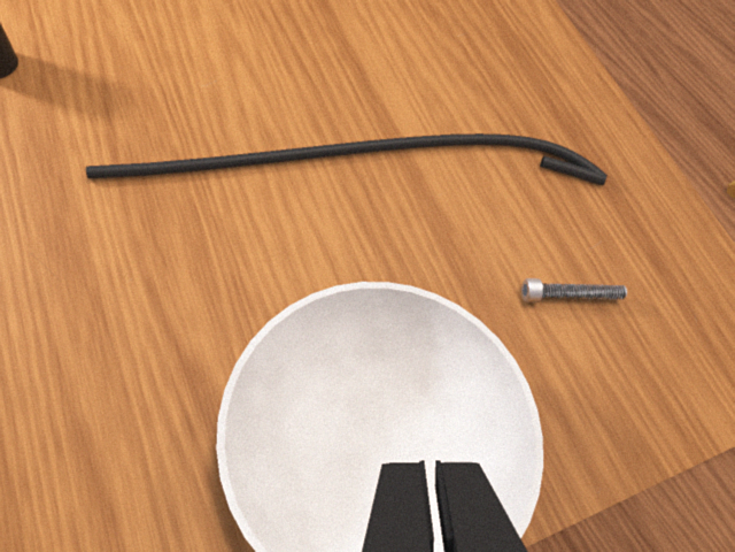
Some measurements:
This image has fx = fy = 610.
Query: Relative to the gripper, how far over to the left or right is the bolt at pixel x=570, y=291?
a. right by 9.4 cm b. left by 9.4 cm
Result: a
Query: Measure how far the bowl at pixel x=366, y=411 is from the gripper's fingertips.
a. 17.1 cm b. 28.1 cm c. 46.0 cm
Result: a
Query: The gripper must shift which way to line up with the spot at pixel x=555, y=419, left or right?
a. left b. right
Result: b
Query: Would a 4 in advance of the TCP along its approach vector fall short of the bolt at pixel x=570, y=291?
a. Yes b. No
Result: a
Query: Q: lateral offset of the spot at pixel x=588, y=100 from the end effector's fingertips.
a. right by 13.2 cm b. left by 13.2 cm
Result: a
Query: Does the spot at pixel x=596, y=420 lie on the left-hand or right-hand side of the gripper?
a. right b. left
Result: a
